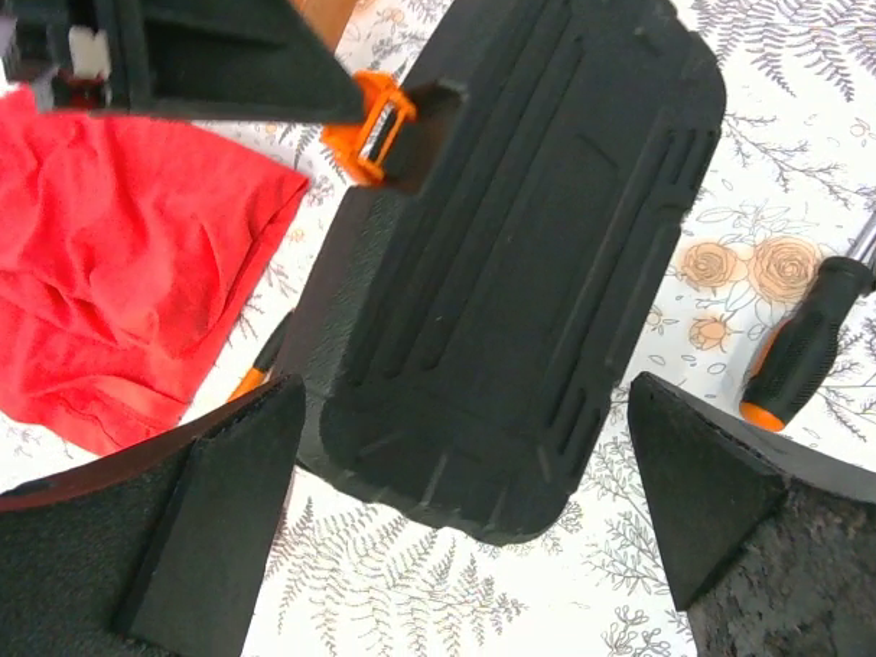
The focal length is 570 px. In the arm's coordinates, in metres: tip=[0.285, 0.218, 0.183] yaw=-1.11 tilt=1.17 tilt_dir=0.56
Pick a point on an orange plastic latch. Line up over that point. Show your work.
Orange plastic latch: at (348, 140)
Going straight down, the gripper lands at: (509, 416)
Error right in the image ≈ -0.046 m
Error up in the image ≈ 0.092 m
Image right, in the arm's axes = (cos(yaw), sin(yaw)) = (cos(-1.11), sin(-1.11)) = (0.445, -0.896)
Image up, in the arm's axes = (-sin(yaw), cos(yaw)) = (0.896, 0.445)
Move = error right × image right + error up × image up = -0.046 × (0.445, -0.896) + 0.092 × (0.896, 0.445) = (0.062, 0.082) m
Target = tip + move = (0.285, 0.218) + (0.062, 0.082) = (0.347, 0.300) m
Length of the move = √(0.062² + 0.082²) = 0.103 m
Lined up already (within 0.02 m)? 0.103 ≥ 0.02, so no
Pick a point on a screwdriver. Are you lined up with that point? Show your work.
Screwdriver: at (797, 357)
Going straight down, the gripper lands at: (509, 416)
Error right in the image ≈ 0.126 m
Error up in the image ≈ 0.032 m
Image right, in the arm's axes = (cos(yaw), sin(yaw)) = (cos(-1.11), sin(-1.11)) = (0.445, -0.896)
Image up, in the arm's axes = (-sin(yaw), cos(yaw)) = (0.896, 0.445)
Move = error right × image right + error up × image up = 0.126 × (0.445, -0.896) + 0.032 × (0.896, 0.445) = (0.085, -0.099) m
Target = tip + move = (0.285, 0.218) + (0.085, -0.099) = (0.370, 0.119) m
Length of the move = √(0.085² + (-0.099)²) = 0.130 m
Lined up (within 0.02 m)? 0.130 ≥ 0.02, so no
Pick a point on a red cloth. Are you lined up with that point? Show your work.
Red cloth: at (146, 224)
Going straight down, the gripper lands at: (509, 416)
Error right in the image ≈ -0.260 m
Error up in the image ≈ 0.144 m
Image right, in the arm's axes = (cos(yaw), sin(yaw)) = (cos(-1.11), sin(-1.11)) = (0.445, -0.896)
Image up, in the arm's axes = (-sin(yaw), cos(yaw)) = (0.896, 0.445)
Move = error right × image right + error up × image up = -0.260 × (0.445, -0.896) + 0.144 × (0.896, 0.445) = (0.013, 0.297) m
Target = tip + move = (0.285, 0.218) + (0.013, 0.297) = (0.298, 0.515) m
Length of the move = √(0.013² + 0.297²) = 0.297 m
Lined up (within 0.02 m)? 0.297 ≥ 0.02, so no
